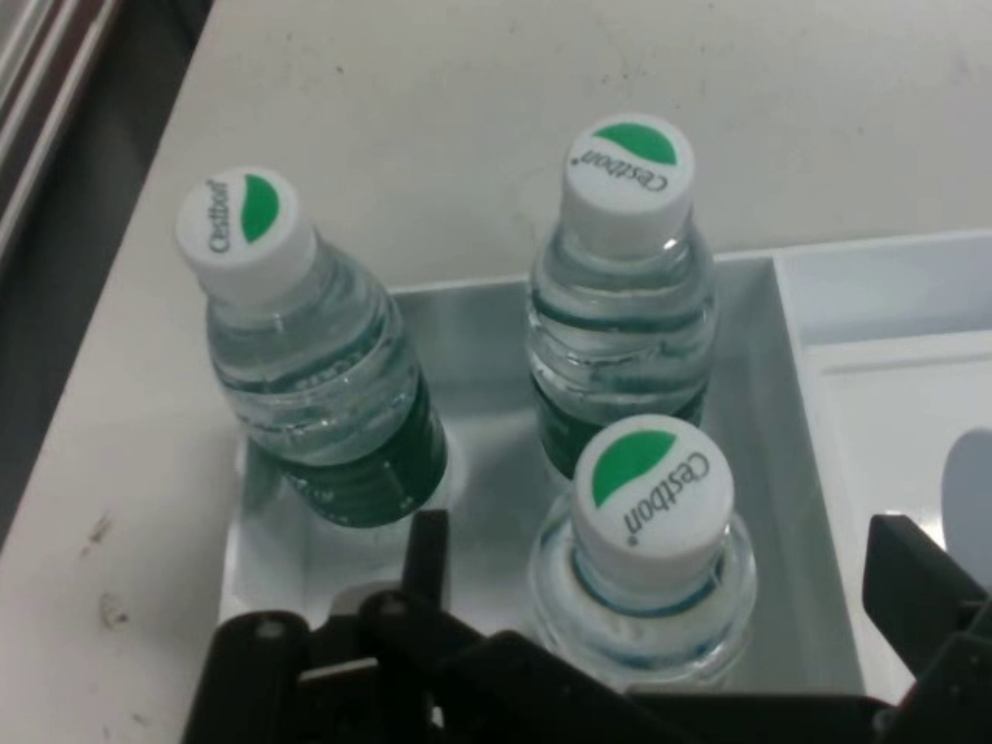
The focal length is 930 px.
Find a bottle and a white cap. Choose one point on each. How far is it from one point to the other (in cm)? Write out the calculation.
Bottle: pixel (622, 306), depth ~ 25.4 cm
White cap: pixel (245, 239), depth ~ 22.7 cm
Offset across the image ~ 9.6 cm
Depth offset = 25.4 - 22.7 = 2.7 cm
Distance = sqrt(offset across the image**2 + depth offset**2) = sqrt(9.6**2 + 2.7**2) = 10.0 cm
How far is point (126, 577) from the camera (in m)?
0.394
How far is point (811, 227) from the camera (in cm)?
43.8
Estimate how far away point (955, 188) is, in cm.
43.9
